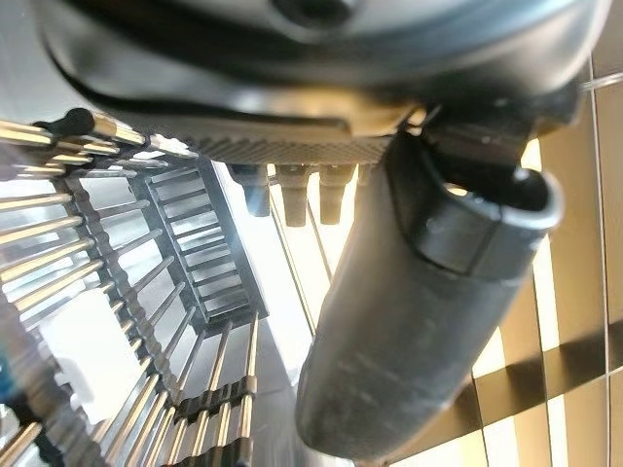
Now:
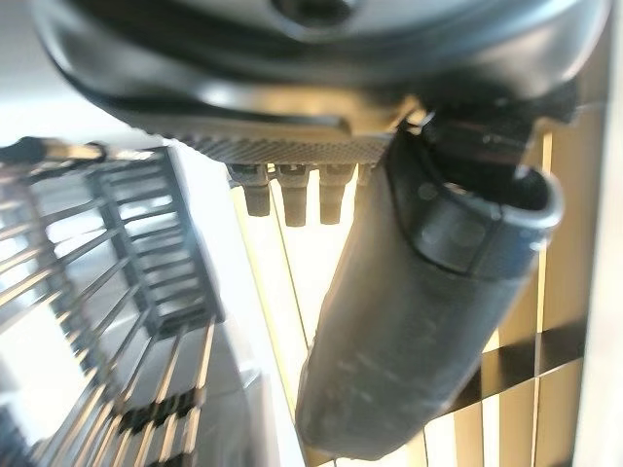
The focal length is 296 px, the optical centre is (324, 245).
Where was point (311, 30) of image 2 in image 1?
on the gripper
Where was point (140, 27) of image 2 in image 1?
on the gripper
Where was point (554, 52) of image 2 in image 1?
on the gripper
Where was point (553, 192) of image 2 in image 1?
on the gripper
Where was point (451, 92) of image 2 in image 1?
on the gripper
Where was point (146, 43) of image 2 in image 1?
on the gripper
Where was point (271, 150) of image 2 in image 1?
on the gripper
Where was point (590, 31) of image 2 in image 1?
on the gripper
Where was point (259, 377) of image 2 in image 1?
hidden
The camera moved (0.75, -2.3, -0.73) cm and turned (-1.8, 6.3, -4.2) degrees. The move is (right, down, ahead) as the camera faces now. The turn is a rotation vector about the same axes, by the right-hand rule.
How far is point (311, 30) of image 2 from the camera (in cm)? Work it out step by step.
Same point in image 1: it moves with the camera, so can't triangulate
Estimated depth ≈ 4.3 cm
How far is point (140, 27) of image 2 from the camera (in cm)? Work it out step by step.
Same point in image 1: it moves with the camera, so can't triangulate
Estimated depth ≈ 4.3 cm
